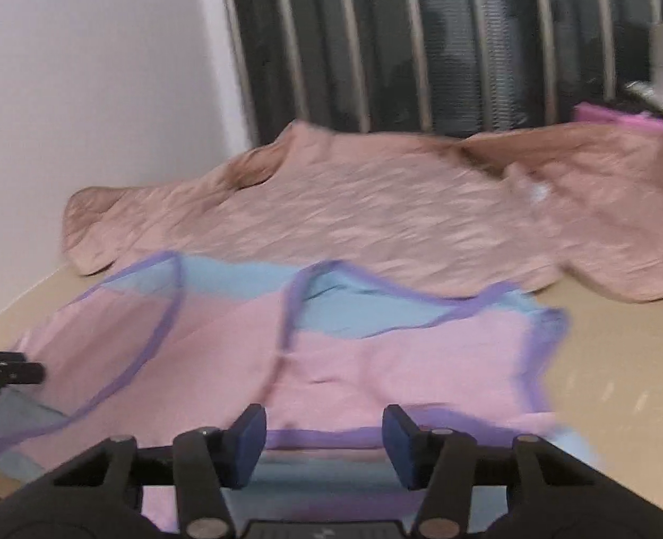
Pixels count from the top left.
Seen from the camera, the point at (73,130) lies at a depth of fifty-seven centimetres.
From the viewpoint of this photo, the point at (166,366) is twenty-eight centimetres away.
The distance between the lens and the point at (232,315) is thirty-three centimetres.
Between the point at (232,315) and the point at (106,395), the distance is thirteen centimetres.
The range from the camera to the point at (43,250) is fifty-three centimetres.
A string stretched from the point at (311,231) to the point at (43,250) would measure forty-six centimetres.
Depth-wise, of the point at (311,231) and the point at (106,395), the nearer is the point at (106,395).
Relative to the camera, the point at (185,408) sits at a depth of twenty-three centimetres.
